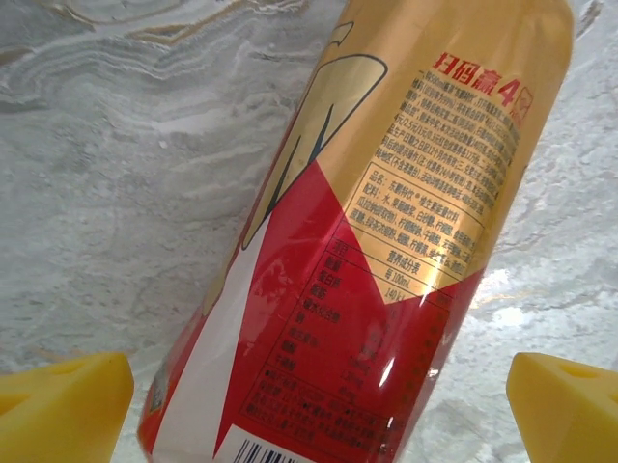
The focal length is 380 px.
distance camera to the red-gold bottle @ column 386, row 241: 79 millimetres
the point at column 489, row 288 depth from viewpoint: 150 millimetres
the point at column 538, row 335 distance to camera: 154 millimetres
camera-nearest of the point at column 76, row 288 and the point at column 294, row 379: The point at column 294, row 379
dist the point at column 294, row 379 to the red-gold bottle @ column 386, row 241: 34 millimetres
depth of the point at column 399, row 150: 81 millimetres
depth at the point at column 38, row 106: 126 millimetres
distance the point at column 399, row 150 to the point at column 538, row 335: 119 millimetres
